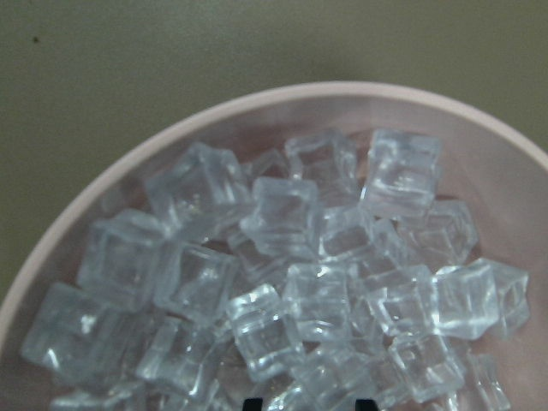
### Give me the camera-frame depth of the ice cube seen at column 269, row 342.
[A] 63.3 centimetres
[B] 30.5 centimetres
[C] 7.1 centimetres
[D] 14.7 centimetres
D

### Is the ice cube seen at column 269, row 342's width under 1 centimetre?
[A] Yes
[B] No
B

